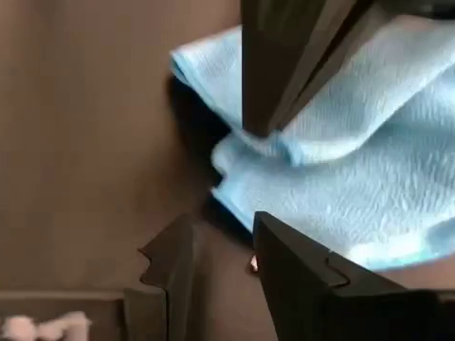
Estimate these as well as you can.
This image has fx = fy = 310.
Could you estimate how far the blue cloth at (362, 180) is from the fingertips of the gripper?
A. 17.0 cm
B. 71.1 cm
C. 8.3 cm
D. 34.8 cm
C
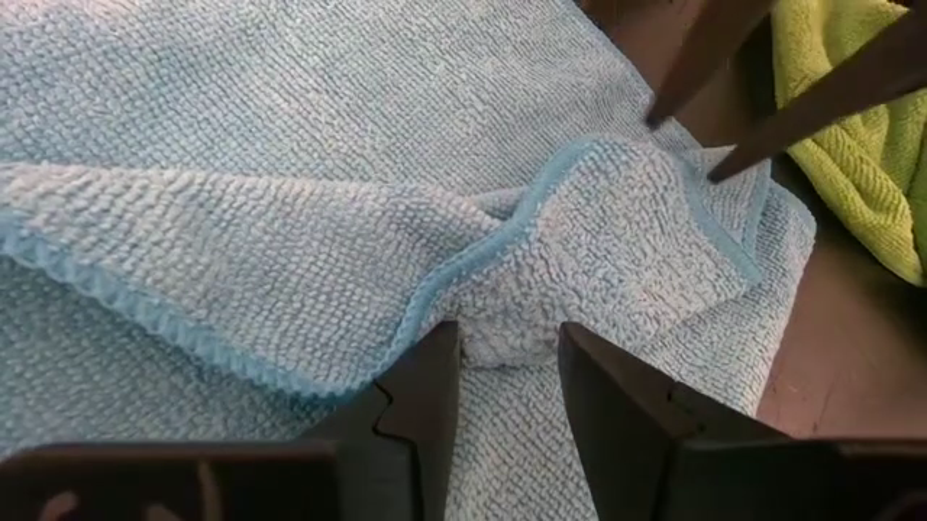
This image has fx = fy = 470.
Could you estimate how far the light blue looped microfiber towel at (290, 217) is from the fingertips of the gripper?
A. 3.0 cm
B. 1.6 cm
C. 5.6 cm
C
